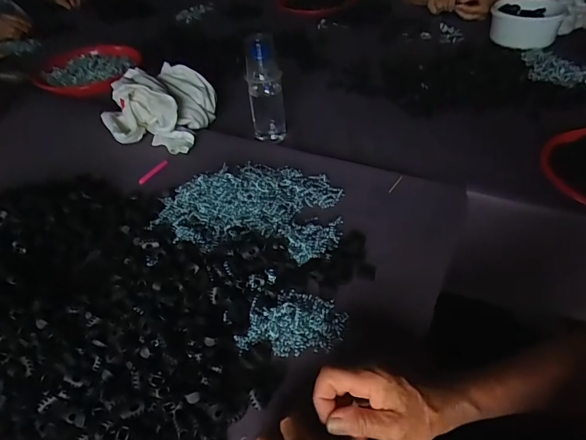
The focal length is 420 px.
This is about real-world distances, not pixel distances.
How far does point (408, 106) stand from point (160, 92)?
477 mm

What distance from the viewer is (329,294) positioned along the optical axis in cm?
50.7

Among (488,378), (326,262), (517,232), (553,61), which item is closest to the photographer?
(488,378)

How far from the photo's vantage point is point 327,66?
3.341 ft

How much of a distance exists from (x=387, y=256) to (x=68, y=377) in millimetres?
380

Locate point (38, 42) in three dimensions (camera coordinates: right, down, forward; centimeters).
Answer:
(-76.8, -53.6, 127.1)

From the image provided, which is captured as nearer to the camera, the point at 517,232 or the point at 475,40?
the point at 517,232

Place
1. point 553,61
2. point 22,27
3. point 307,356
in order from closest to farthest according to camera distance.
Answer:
1. point 307,356
2. point 553,61
3. point 22,27

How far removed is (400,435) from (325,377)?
0.072m

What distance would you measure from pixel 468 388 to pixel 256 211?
1.134ft

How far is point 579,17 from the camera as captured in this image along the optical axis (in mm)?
1057

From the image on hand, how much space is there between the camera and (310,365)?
43.6cm

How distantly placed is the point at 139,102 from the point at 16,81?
45.8cm

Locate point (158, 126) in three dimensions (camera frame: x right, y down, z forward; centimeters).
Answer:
(-23.8, -16.4, 74.5)

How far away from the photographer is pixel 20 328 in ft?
1.458

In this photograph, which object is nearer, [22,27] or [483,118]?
[483,118]

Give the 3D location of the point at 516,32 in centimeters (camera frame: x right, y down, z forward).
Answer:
(51.6, -43.3, 97.3)

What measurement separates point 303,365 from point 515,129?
0.652 meters

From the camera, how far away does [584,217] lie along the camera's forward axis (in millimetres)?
599

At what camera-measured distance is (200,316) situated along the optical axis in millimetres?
457

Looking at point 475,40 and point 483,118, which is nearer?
point 483,118

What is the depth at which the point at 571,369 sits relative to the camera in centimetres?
36.3

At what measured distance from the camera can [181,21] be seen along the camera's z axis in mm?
1404
